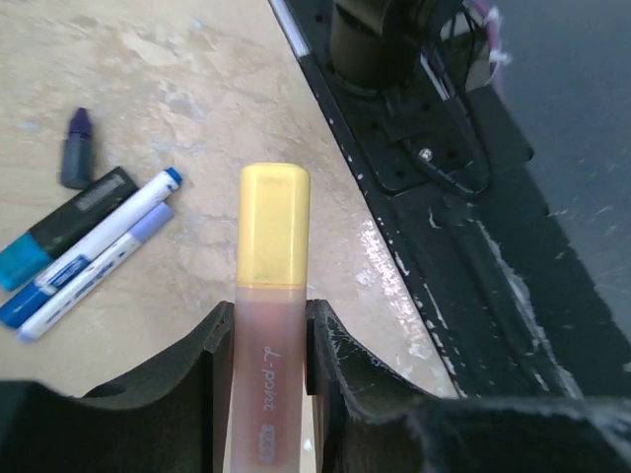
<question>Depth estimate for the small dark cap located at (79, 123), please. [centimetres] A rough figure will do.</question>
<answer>29 cm.</answer>
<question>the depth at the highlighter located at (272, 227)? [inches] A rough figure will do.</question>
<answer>5 in.</answer>
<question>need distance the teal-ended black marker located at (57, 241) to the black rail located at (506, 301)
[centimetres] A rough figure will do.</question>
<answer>29 cm.</answer>
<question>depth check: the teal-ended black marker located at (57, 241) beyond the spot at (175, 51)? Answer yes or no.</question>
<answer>No.</answer>
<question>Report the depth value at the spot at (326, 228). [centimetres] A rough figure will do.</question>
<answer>29 cm.</answer>
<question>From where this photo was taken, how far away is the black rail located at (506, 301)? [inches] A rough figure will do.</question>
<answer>11 in.</answer>
